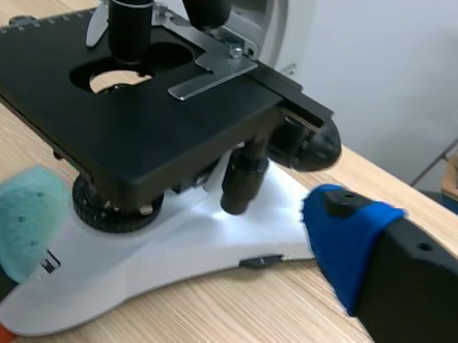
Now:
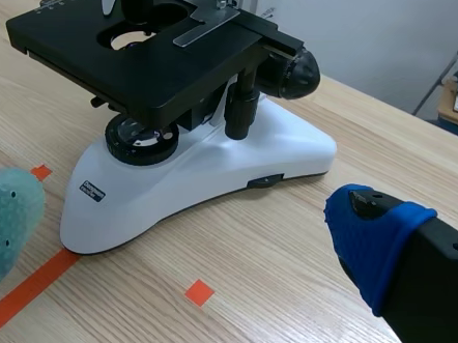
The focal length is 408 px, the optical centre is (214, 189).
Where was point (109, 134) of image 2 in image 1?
[77, 188]
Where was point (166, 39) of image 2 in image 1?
[160, 88]
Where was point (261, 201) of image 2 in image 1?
[253, 285]
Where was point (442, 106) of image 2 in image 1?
[446, 182]
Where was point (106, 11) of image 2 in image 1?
[90, 42]
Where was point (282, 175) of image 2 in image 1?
[280, 256]
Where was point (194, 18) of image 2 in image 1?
[200, 64]
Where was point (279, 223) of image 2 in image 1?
[271, 315]
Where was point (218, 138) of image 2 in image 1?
[210, 207]
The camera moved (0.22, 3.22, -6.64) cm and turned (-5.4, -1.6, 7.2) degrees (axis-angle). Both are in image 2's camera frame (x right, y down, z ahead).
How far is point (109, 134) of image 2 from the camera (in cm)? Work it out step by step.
Same point in image 1: (77, 188)
Lens distortion: small
Without the rotation = (77, 188) rotated by (5.4, 1.6, -7.2) degrees = (88, 166)
Parallax in y = 166 - 134 = 32 px
Pixels from centre = 166 - 189 = -23 px
Depth = (focal length × move down - pixels from centre × move ahead) / parallax = (408 × 3.22 - (-23) × (-6.64)) / 32 = (1313.76 - 152.72) / 32 = 1161.04 / 32 = 36.3 cm
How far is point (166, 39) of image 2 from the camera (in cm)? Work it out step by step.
Same point in image 1: (160, 88)
Lens distortion: small
Without the rotation = (160, 88) rotated by (5.4, 1.6, -7.2) degrees = (155, 54)
Parallax in y = 54 - 39 = 15 px
Pixels from centre = 54 - 189 = -135 px
Depth = (focal length × move down - pixels from centre × move ahead) / parallax = (408 × 3.22 - (-135) × (-6.64)) / 15 = (1313.76 - 896.4) / 15 = 417.36 / 15 = 27.8 cm
